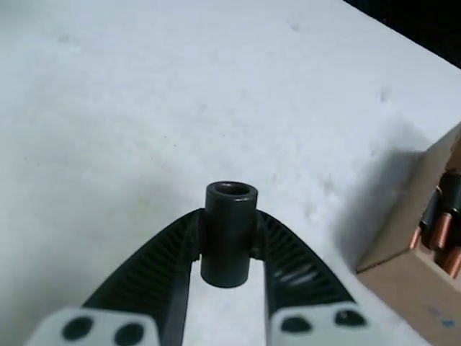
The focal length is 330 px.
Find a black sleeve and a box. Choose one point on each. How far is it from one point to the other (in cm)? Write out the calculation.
Black sleeve: at (229, 232), depth: about 12.0 cm
Box: at (421, 289), depth: about 17.6 cm
Difference in the image plane: about 11.2 cm
Depth difference = 17.6 - 12.0 = 5.6 cm
Straight-line distance = sqrt(difference in the image plane^2 + depth difference^2) = sqrt(11.2^2 + 5.6^2) = 12.5 cm
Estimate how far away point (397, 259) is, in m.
0.176
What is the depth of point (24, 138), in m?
0.225
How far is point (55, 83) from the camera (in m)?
0.257
